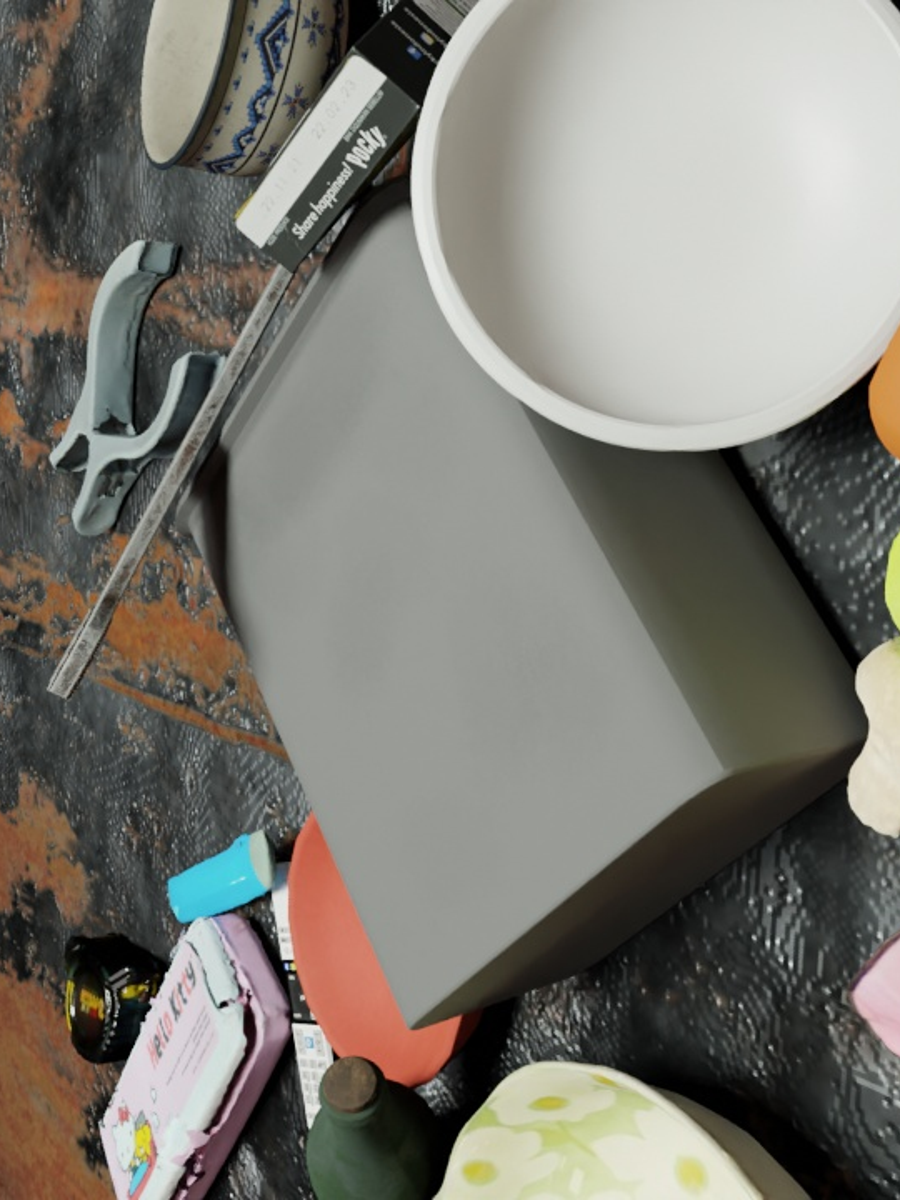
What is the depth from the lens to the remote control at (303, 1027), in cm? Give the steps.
Edges: (276, 864), (317, 1112)
True span across the view ≈ 11.7 cm
Span in the image = √((317 - 276)² + (1112 - 864)²) = 251 px
Focal length ≈ 1530 px
Depth = focal length × true span / span in the image = 1530 × 11.7 / 251 = 71.3 cm
